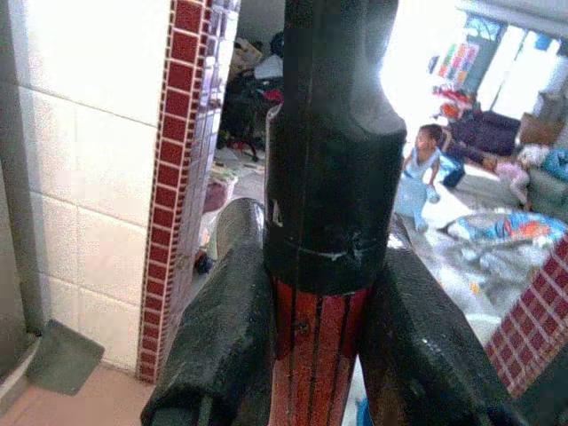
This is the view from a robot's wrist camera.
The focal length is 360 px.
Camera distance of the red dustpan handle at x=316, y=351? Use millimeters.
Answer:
Roughly 75 mm from the viewpoint.
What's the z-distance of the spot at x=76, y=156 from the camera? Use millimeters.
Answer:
Roughly 756 mm.
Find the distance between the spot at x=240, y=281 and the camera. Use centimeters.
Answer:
I'd estimate 6.6 cm.
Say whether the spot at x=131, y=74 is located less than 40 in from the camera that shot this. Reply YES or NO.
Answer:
YES
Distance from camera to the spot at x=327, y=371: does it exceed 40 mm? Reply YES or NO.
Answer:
YES
